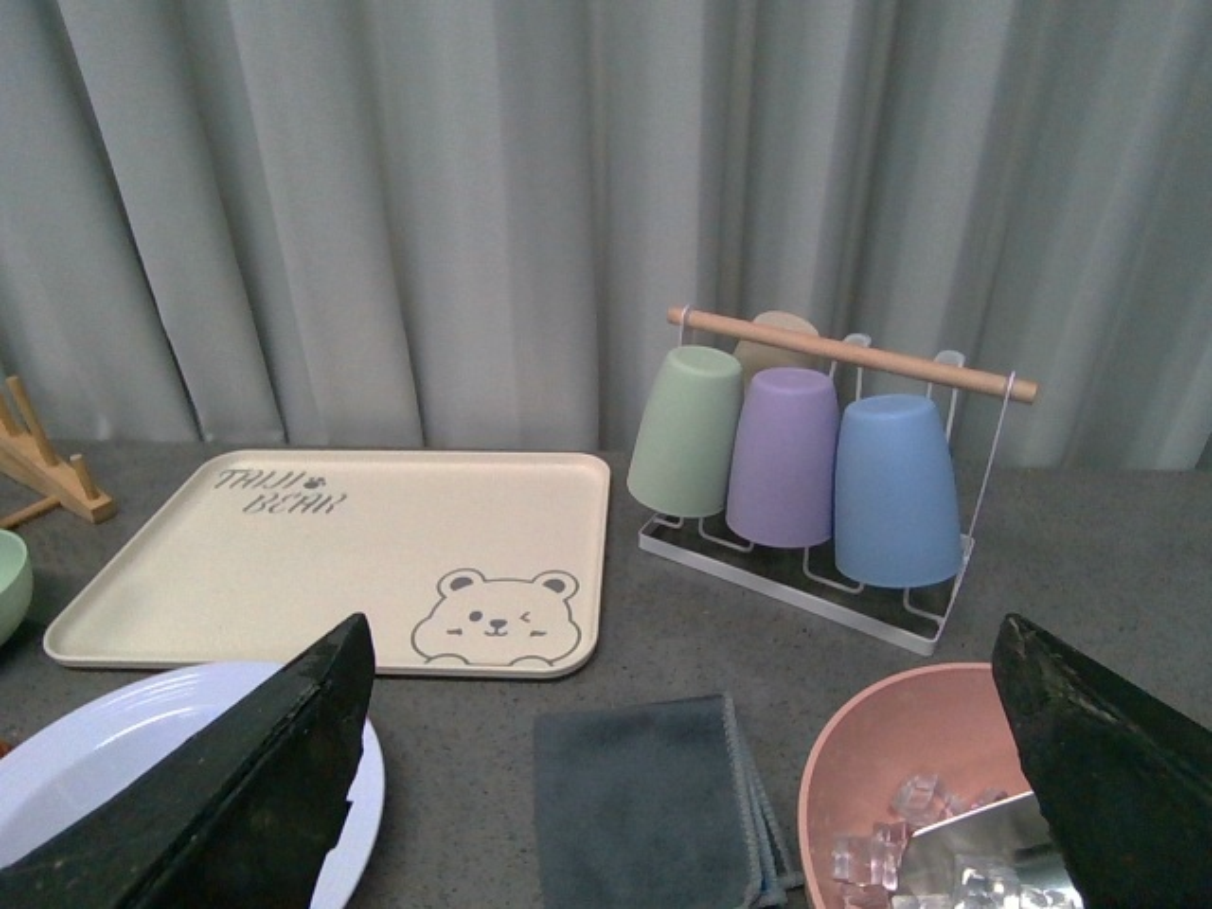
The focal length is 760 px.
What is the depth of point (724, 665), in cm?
49.4
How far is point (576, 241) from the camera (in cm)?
64.9
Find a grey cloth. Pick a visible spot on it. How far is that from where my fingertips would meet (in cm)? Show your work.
Where the fingertips would meet: at (666, 633), depth ≈ 10.0 cm
Grey cloth: at (654, 815), depth ≈ 39.0 cm
Ahead = object depth − fingertip depth = 39.0 − 10.0 = 29.0 cm
Right of the fingertips ≈ 1.7 cm
Down from the fingertips ≈ 16.0 cm
Straight-line distance = √(ahead² + right² + down²) = √(29.0² + 1.7² + 16.0²) = 33.2 cm
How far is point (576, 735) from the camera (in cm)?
43.5
